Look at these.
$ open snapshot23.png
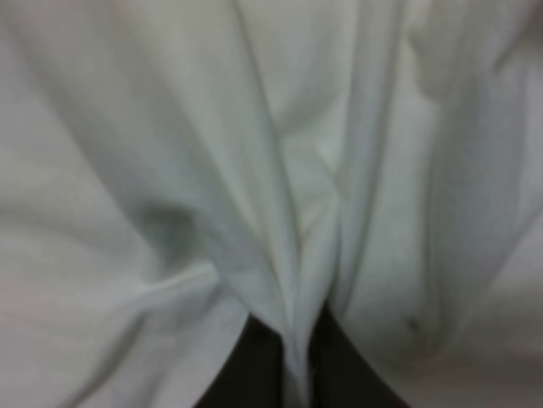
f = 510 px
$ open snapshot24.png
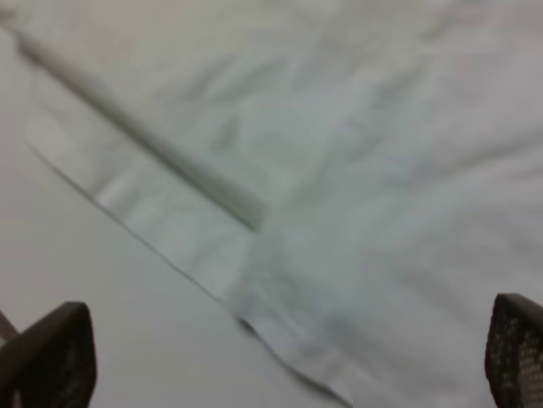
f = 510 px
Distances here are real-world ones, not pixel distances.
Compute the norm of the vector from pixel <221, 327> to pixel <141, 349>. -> Close to 4.8 cm.
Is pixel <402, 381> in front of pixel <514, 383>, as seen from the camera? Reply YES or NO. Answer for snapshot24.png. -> NO.
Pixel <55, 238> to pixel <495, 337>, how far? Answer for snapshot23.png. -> Just about 10.2 cm.
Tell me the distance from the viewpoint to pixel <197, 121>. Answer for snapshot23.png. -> I'd say 11.9 cm.
